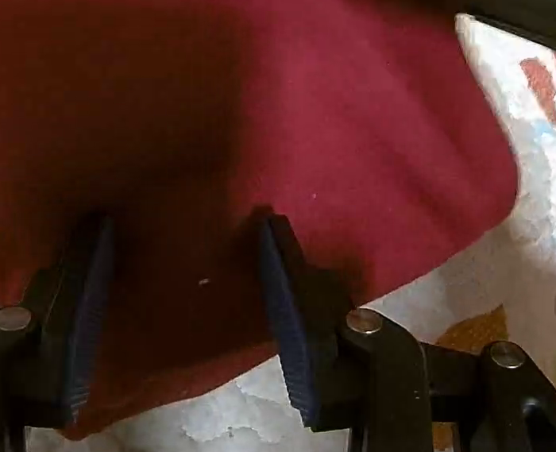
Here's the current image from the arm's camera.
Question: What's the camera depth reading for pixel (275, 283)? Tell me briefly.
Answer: Close to 10.6 cm.

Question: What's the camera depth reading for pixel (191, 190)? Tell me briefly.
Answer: Close to 13.6 cm.

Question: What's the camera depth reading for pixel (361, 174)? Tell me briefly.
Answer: Close to 15.8 cm.

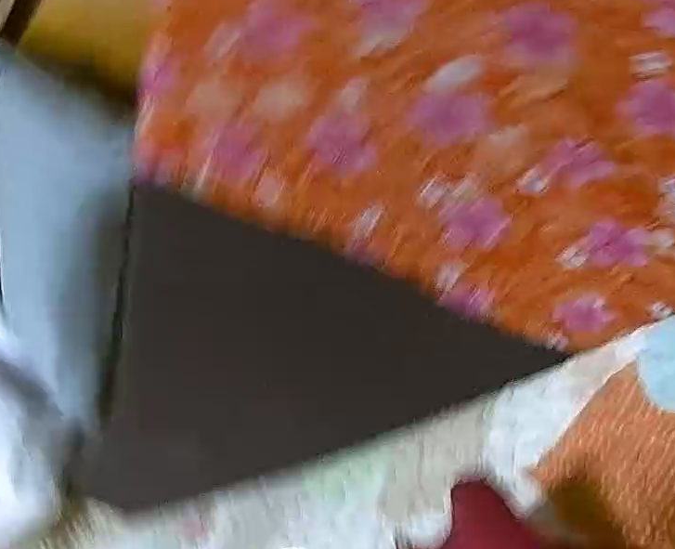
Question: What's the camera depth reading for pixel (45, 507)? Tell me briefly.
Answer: Close to 63.9 cm.

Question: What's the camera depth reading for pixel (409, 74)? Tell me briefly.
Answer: Close to 24.5 cm.

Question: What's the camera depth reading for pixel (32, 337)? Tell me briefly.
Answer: Close to 51.3 cm.

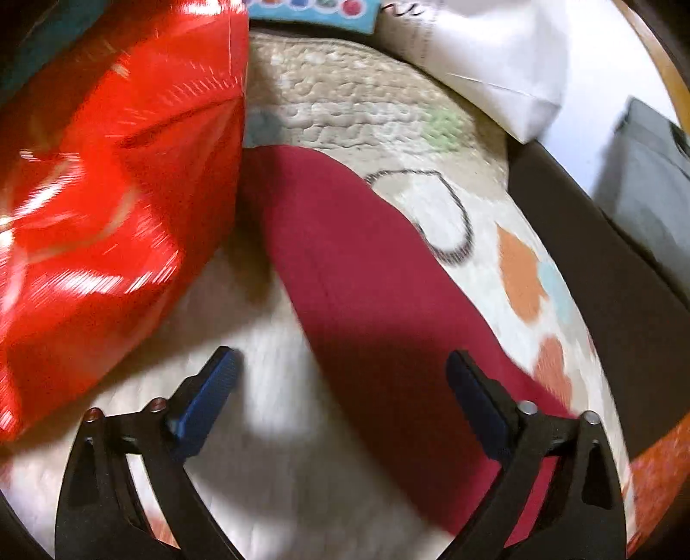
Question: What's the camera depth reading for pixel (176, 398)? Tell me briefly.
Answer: Close to 6.9 cm.

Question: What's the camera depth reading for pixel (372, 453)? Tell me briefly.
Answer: Close to 10.2 cm.

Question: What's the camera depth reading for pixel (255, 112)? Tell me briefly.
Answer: Close to 15.8 cm.

